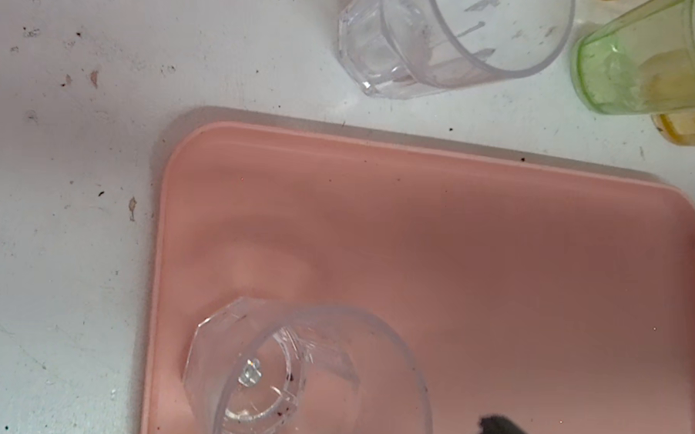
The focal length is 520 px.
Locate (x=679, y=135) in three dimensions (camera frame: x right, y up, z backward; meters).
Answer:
(0.225, 0.059, -0.430)

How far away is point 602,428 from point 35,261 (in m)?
0.355

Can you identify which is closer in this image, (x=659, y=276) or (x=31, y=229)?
(x=31, y=229)

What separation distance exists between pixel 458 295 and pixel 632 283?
14.1 centimetres

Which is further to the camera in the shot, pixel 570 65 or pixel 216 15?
pixel 570 65

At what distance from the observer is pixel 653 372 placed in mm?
414

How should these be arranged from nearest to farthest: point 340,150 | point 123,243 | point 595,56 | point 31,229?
point 31,229
point 123,243
point 340,150
point 595,56

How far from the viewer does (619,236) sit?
405mm

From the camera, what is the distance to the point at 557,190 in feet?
1.246

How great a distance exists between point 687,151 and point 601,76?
0.391ft

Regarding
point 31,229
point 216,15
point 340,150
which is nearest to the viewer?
point 31,229

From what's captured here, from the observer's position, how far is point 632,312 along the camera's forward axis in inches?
16.04

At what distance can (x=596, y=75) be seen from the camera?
377mm

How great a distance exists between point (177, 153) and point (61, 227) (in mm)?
64

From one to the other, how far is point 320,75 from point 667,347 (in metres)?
0.298

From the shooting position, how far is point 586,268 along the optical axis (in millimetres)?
389

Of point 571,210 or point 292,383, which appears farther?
point 571,210

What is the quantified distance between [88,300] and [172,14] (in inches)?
5.61

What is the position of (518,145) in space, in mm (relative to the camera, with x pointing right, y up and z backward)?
(105, 46, -369)

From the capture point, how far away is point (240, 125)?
0.256 metres

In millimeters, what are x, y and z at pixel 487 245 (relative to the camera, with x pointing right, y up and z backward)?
(79, -14, -348)

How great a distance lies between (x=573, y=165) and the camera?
39.3 centimetres

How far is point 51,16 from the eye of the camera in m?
0.220
